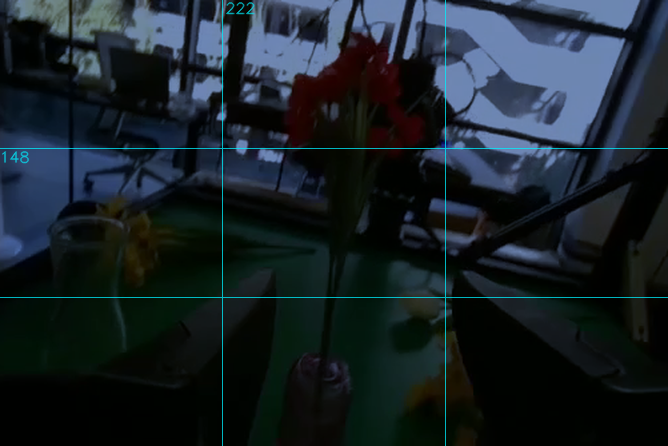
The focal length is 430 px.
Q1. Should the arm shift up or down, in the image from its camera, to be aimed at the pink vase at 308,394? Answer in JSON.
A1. {"answer": "down"}

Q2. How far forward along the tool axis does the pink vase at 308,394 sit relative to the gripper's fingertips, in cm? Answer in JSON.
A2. {"answer_cm": 11.3}

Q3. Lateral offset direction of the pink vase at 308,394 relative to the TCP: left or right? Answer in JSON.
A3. {"answer": "left"}

